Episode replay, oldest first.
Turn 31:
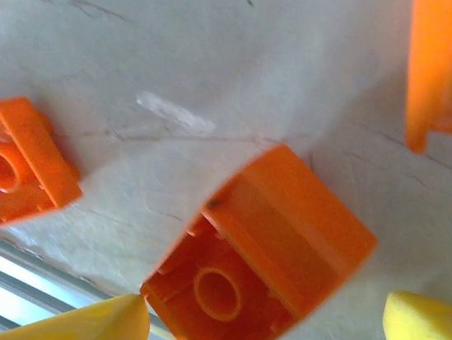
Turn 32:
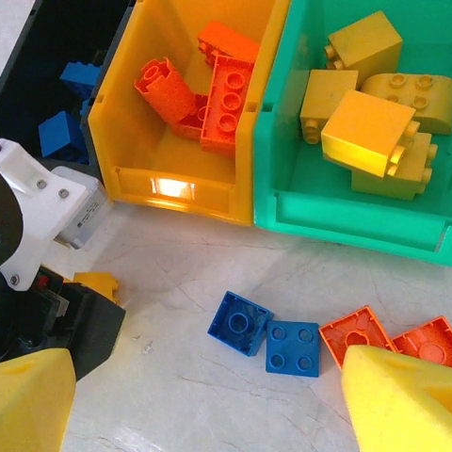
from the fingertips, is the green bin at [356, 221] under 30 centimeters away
Yes
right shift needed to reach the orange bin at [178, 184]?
No
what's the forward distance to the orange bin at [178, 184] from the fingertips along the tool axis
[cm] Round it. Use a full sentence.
The approach depth from the fingertips to the orange bin at [178, 184] is about 18 centimeters.
